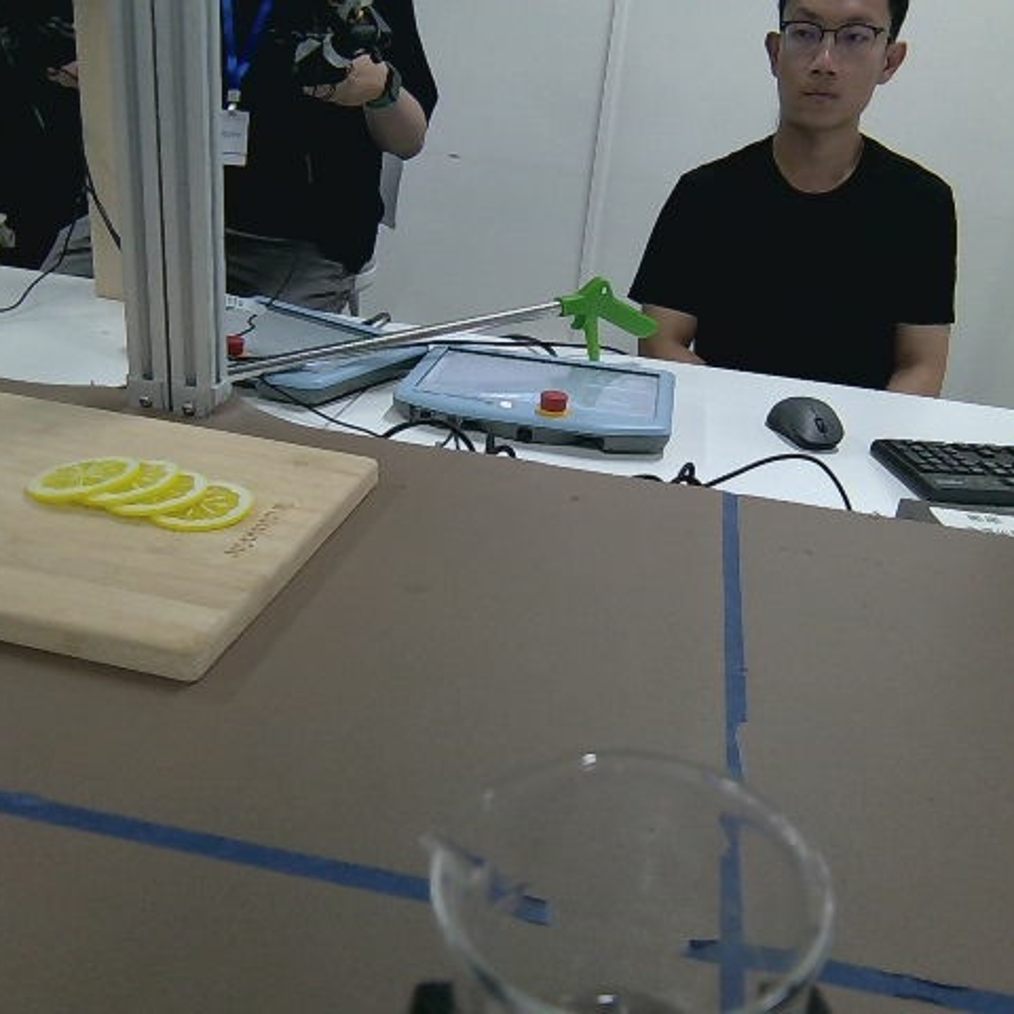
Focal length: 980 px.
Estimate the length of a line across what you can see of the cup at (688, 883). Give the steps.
Actual span ~ 5.5 cm
Edges: (432, 883), (829, 883)
Span in pixels = 829 - 432 = 397 px
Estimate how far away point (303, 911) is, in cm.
32.6
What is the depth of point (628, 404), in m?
1.08
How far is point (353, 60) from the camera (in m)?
1.35
